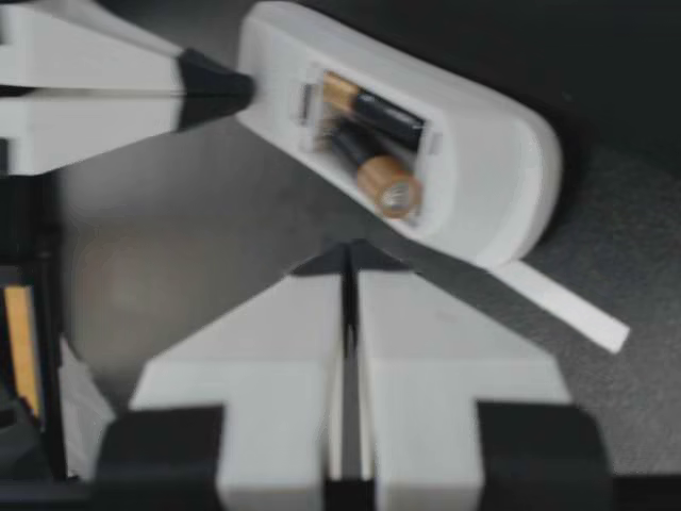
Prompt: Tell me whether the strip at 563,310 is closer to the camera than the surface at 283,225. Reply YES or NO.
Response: YES

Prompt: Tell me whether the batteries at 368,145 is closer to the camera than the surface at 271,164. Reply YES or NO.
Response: YES

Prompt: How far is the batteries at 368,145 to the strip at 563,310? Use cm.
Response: Roughly 7.8 cm

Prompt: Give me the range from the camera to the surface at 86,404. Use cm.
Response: Roughly 62.9 cm

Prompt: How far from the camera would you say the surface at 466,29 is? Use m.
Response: Roughly 0.202 m

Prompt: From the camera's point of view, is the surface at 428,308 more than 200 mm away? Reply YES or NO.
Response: NO

